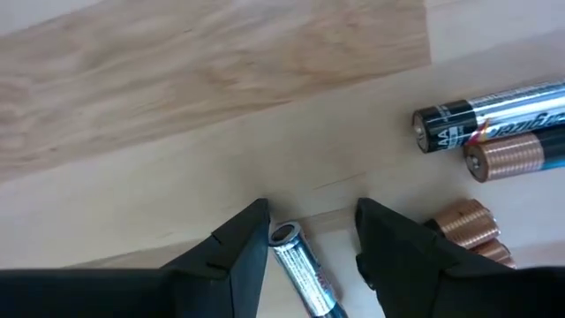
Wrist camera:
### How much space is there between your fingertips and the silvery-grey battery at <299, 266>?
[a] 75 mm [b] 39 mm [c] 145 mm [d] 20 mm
d

